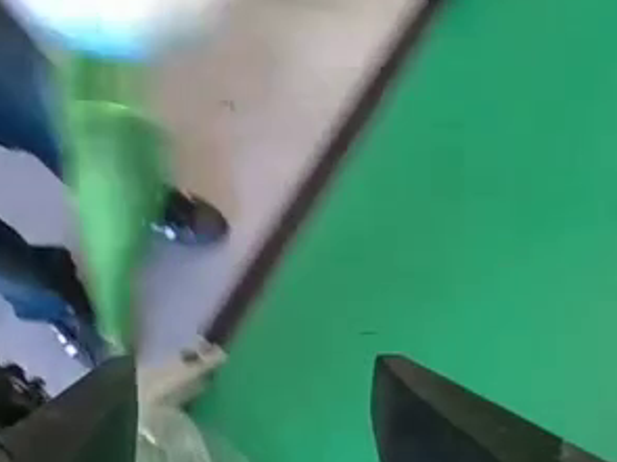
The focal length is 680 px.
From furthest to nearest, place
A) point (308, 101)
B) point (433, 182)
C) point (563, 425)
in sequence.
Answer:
point (308, 101) > point (433, 182) > point (563, 425)

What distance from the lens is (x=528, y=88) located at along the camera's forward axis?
42.6cm

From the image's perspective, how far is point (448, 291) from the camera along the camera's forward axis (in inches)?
14.69

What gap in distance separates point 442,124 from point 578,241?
103 millimetres

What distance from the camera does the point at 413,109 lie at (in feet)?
1.425

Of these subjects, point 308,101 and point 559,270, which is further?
point 308,101

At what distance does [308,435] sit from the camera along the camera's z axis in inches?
13.64

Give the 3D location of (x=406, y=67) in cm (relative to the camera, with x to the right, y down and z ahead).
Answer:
(5.9, -10.2, 45.2)

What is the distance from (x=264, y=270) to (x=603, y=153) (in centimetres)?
19.2

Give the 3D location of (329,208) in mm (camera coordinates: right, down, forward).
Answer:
(11, -13, 410)

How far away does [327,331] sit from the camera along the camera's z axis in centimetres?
37.2

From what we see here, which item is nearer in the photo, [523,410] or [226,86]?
[523,410]

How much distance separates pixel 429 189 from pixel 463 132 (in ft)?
0.138

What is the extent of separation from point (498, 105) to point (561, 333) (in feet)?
0.469

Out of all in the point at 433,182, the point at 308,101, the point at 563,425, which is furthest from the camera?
the point at 308,101

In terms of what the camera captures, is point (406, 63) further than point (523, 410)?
Yes

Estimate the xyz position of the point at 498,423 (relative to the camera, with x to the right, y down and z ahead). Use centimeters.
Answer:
(2.2, 2.2, 8.2)

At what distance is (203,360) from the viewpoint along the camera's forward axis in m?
0.366

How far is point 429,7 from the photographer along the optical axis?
47.3 centimetres

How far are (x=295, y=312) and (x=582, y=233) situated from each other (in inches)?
6.00

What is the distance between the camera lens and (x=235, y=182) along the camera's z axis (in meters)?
1.425

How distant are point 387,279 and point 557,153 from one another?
0.116 meters

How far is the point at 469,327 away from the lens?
0.362m
